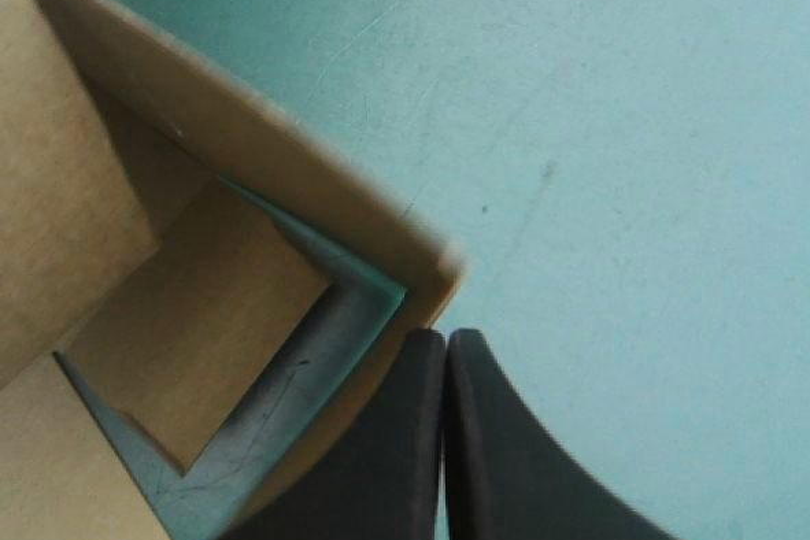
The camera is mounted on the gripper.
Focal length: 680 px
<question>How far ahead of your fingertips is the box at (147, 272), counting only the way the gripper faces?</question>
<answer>About 157 mm.</answer>
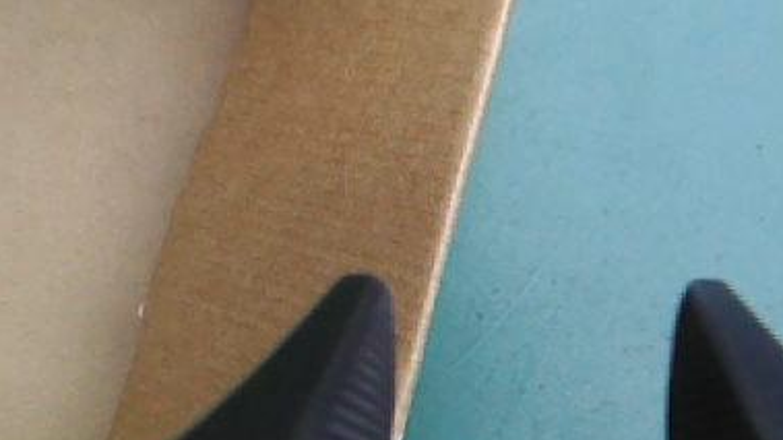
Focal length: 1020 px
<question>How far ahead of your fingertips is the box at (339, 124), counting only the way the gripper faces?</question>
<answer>About 156 mm.</answer>
